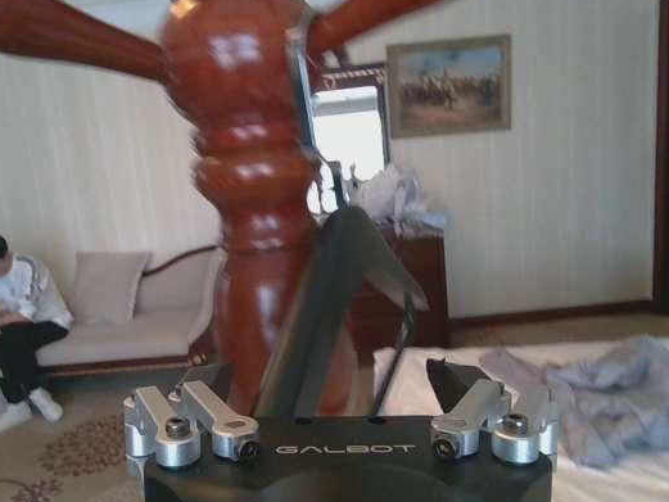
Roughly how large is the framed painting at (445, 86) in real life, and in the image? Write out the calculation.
Actual span ≈ 81.8 cm
Edges: (387, 91), (510, 81)
Span in the image = sqrt((510 - 387)^2 + (91 - 81)^2) = 123 px
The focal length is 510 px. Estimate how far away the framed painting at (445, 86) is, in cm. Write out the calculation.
Depth = focal length * actual span / span in the image = 510 * 81.8 / 123 = 339.2 cm
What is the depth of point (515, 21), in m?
3.29
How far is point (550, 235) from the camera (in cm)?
354.4
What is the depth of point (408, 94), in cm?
337.9
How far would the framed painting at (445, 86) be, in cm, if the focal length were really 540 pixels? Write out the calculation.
Depth = focal length * actual span / span in the image = 540 * 81.8 / 123 = 359.1 cm
